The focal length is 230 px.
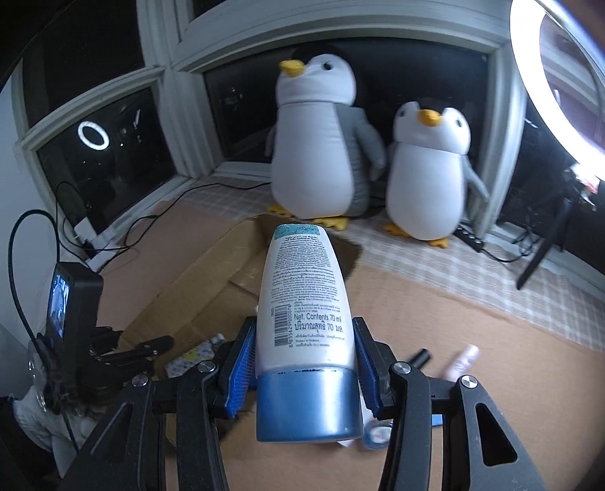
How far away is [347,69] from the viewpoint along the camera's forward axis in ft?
0.794

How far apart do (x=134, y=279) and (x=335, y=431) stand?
16.73 inches

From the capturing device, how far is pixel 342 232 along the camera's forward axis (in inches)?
14.45

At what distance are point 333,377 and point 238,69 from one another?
59.7cm

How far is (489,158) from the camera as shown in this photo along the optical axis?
0.801 ft

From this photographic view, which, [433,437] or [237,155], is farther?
[237,155]

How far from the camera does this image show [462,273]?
0.279m

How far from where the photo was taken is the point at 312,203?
13.85 inches

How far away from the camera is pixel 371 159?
30.6 centimetres

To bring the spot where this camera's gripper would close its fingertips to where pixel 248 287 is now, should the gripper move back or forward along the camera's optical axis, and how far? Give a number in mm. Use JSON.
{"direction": "forward", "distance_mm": 166}

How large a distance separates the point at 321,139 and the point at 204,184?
0.416 metres

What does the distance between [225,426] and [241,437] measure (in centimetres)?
1.9

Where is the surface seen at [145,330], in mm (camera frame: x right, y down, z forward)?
(-183, 78, 217)

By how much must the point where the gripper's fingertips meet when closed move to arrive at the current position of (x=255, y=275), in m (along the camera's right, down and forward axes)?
(-0.067, -0.019, 0.181)

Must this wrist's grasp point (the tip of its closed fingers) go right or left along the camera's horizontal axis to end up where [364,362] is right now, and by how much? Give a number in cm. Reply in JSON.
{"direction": "right", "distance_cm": 2.3}

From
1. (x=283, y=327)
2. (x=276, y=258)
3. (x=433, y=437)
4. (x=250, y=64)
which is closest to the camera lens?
(x=283, y=327)

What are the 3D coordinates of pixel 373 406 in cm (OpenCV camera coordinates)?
(2.4, 5.0, 6.7)

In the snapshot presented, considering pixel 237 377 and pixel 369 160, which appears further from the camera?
pixel 369 160

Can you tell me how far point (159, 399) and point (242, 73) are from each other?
23.23 inches

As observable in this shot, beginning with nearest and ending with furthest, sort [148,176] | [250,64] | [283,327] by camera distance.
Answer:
[283,327]
[250,64]
[148,176]

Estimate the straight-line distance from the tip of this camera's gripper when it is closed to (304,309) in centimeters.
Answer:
3.5

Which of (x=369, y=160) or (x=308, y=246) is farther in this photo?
(x=369, y=160)

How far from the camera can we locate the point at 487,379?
0.172 metres

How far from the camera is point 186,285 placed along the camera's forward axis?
0.255m

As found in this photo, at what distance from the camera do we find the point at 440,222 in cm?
28.4

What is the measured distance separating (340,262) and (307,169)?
14.7cm

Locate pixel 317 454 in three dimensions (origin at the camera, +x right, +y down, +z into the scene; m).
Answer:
(0.012, 0.172, 0.157)
